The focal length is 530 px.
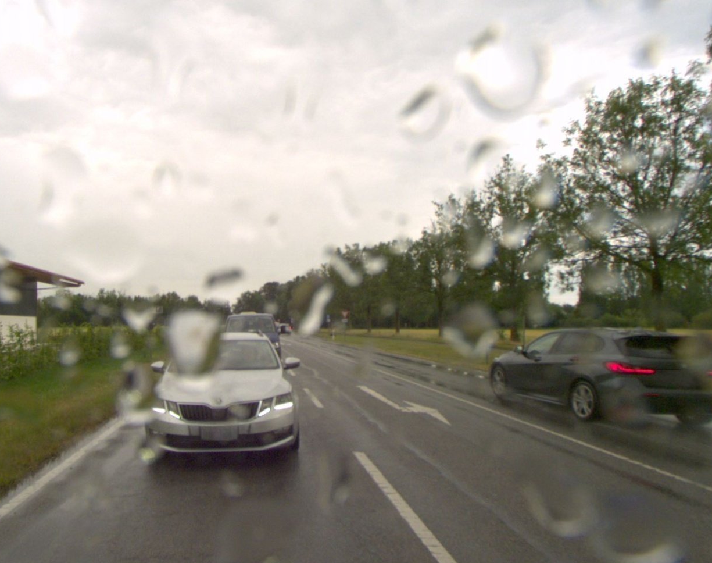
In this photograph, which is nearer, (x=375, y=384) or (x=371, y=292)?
(x=375, y=384)

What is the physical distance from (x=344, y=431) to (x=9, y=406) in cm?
897

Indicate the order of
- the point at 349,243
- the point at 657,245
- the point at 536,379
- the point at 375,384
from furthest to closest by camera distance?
the point at 349,243
the point at 657,245
the point at 375,384
the point at 536,379

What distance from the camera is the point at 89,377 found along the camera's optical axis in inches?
701

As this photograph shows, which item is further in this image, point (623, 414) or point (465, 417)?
point (465, 417)

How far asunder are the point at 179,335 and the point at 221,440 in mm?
50820

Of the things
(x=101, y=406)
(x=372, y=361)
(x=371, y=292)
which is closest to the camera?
(x=101, y=406)

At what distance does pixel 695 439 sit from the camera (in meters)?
6.76

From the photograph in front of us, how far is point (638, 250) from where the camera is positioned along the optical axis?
25158 mm

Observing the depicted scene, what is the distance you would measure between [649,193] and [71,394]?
2263 cm

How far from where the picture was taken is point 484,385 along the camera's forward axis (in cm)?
1447

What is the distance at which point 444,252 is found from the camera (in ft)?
160

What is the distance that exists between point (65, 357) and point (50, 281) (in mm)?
41612

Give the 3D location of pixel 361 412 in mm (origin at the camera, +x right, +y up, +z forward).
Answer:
(9, -2395, 9647)

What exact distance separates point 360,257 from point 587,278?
5147 cm

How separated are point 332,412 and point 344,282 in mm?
68822

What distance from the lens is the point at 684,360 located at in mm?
7244

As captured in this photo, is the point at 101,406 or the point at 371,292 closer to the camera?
the point at 101,406

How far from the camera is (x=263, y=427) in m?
5.33

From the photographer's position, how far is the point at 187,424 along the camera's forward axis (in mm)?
5150

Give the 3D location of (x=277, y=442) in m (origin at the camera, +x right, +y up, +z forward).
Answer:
(-0.89, -1.77, 5.59)

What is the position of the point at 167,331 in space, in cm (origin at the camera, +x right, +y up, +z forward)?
(-1774, -464, 4662)

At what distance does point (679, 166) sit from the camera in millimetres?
24205
